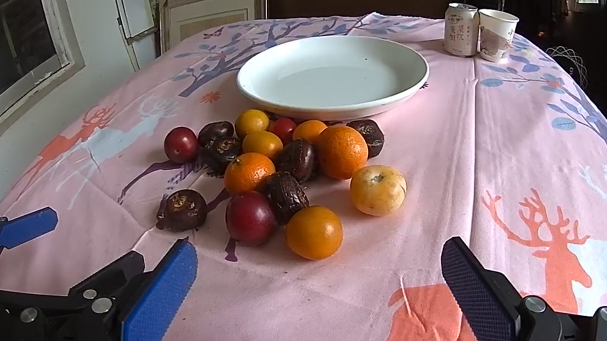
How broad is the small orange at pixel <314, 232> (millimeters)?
~36mm

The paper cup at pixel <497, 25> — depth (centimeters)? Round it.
~40cm

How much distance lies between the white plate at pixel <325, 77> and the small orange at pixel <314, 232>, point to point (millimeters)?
~286mm

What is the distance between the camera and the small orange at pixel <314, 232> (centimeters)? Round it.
~19cm

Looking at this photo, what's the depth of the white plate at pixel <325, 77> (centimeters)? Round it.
~43cm

